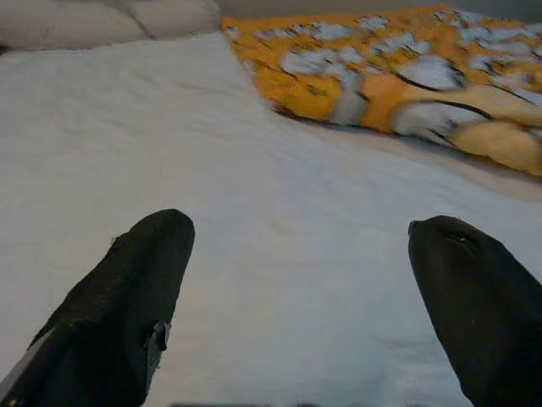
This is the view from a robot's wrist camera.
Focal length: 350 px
- From where this photo was taken, how far away is point <404, 28>, in metres? Format: JSON
- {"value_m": 0.953}
- Point <399, 158> is less than 0.9 m from camera, true? Format: JSON
- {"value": true}
- How far off is point <527, 28> from whoever took this picture, in metres? Format: JSON
- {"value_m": 0.927}
